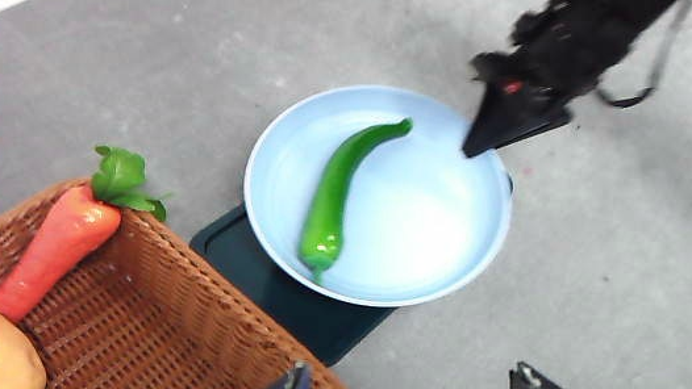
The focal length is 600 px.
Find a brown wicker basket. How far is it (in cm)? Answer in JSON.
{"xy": [141, 383], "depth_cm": 41.9}
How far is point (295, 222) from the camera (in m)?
0.50
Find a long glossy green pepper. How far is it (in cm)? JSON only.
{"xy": [338, 196], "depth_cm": 49.2}
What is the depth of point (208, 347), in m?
0.43
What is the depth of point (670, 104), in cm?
65.4
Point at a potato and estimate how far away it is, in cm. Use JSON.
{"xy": [5, 366], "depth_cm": 36.8}
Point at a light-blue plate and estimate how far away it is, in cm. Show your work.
Pixel: (436, 229)
Edges: (244, 196), (511, 196)
Size in pixels = 511 - 244 = 267 px
Physical size ≈ 21.9 cm
Depth = focal length * physical size / size in pixels = 600 * 21.9 / 267 = 49.2 cm
